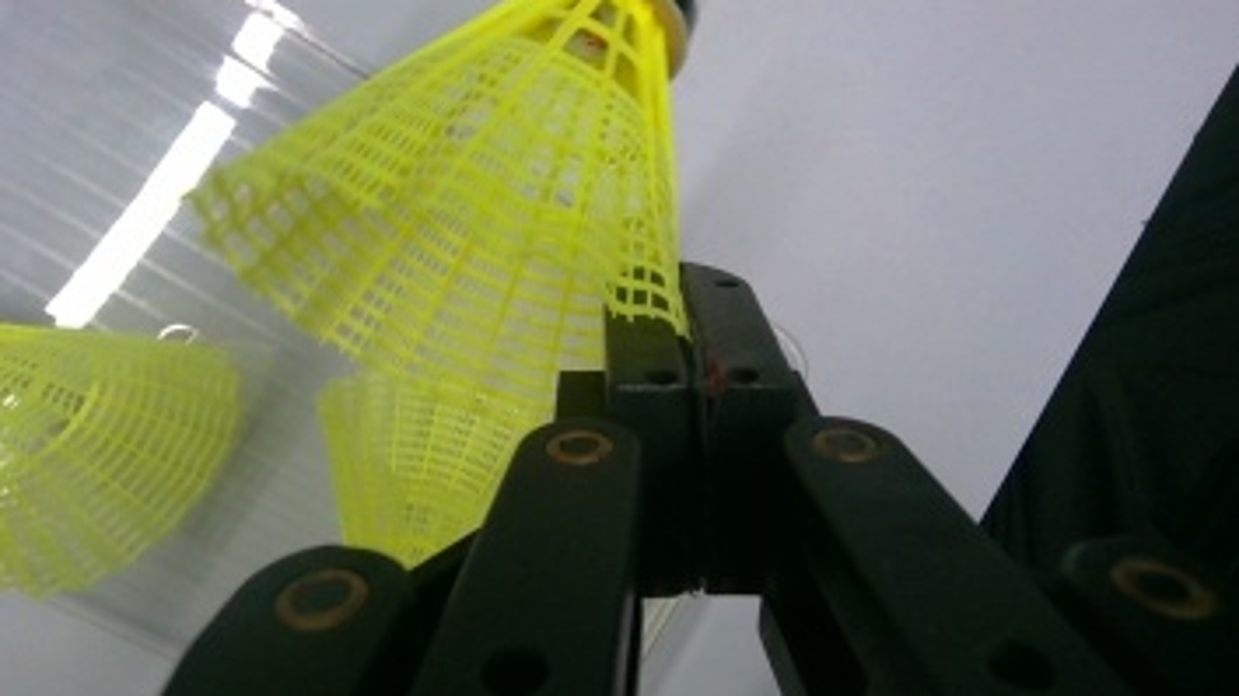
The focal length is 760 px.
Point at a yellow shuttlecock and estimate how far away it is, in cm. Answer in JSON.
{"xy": [75, 421], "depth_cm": 18.6}
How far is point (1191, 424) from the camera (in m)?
0.315
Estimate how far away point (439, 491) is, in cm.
21.0
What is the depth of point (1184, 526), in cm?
30.5
